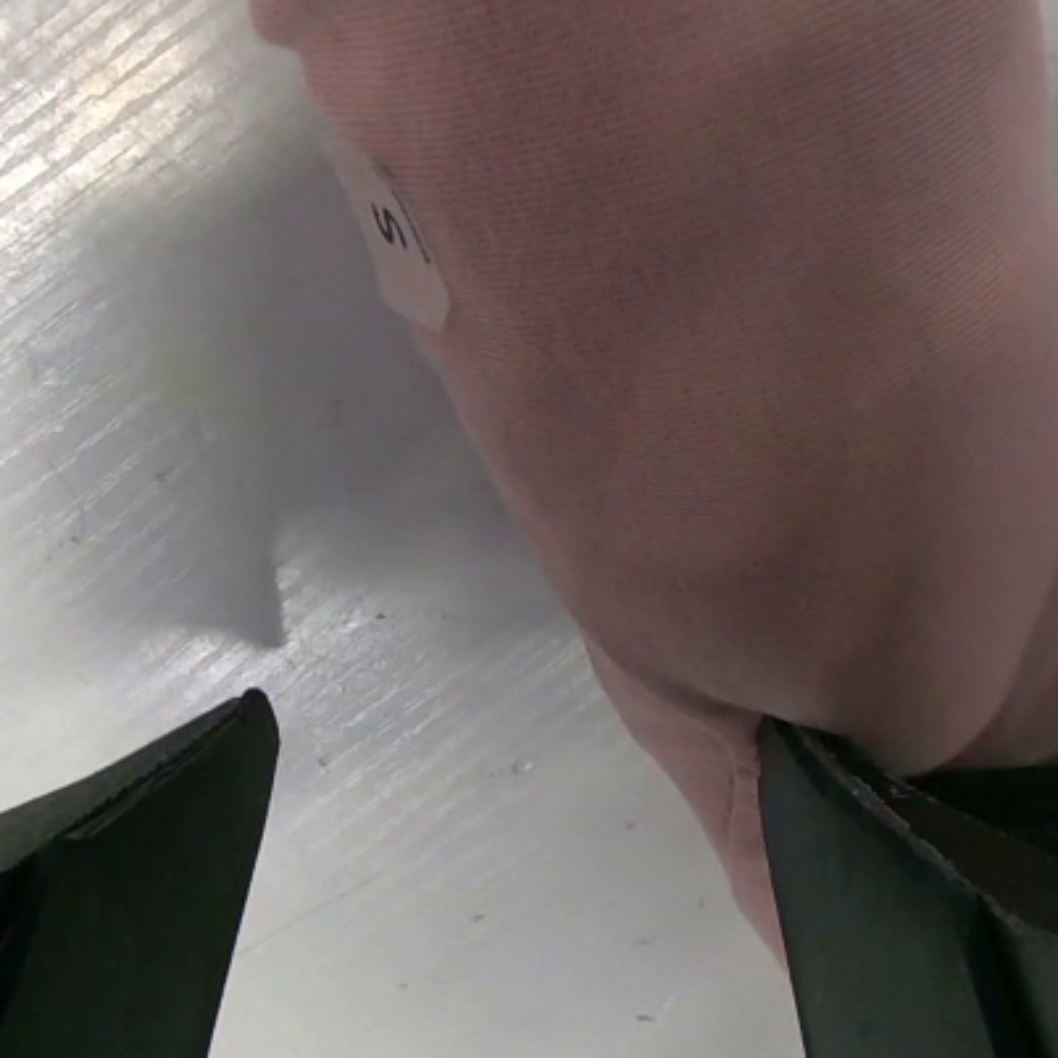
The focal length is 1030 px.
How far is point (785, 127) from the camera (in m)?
0.089
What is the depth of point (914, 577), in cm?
11.1
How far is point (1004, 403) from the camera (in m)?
0.104
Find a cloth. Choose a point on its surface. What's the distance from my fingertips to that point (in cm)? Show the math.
Where the fingertips would meet: at (513, 726), depth ~ 14.9 cm
Cloth: at (754, 348), depth ~ 9.7 cm
Forward = object depth - fingertip depth = 9.7 - 14.9 = -5.2 cm
Right of the fingertips ~ 2.5 cm
Down from the fingertips ~ -4.2 cm
Total distance = sqrt(forward**2 + right**2 + down**2) = sqrt((-5.2)**2 + 2.5**2 + (-4.2)**2) = 7.1 cm
